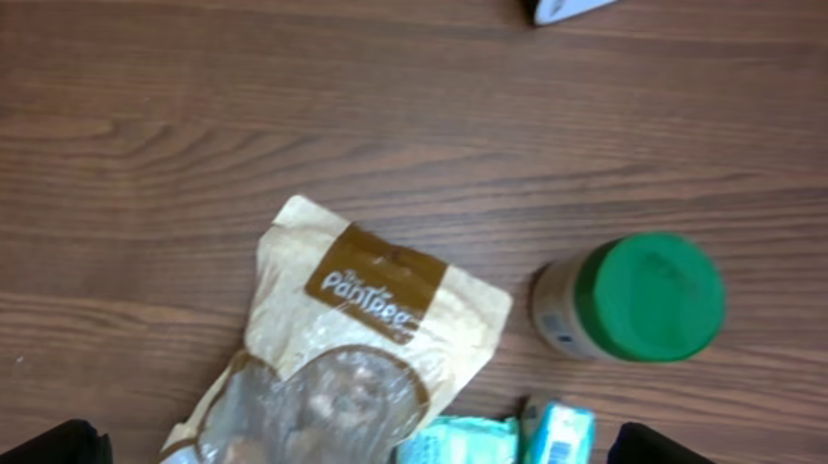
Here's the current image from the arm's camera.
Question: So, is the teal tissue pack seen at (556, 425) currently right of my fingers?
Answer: yes

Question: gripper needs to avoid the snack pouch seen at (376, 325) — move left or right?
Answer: left

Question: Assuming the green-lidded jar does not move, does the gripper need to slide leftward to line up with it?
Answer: no

